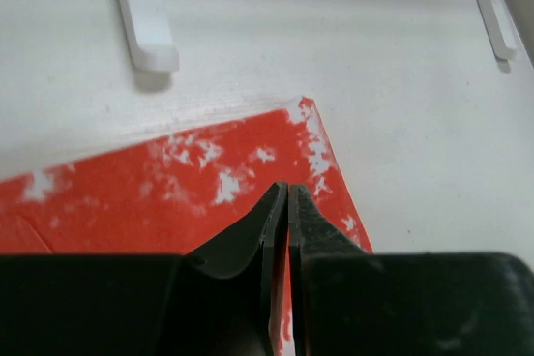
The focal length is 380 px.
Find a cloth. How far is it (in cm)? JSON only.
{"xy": [134, 192], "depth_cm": 23.6}
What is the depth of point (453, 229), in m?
0.410
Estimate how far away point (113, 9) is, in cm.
30.1
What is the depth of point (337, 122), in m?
0.377
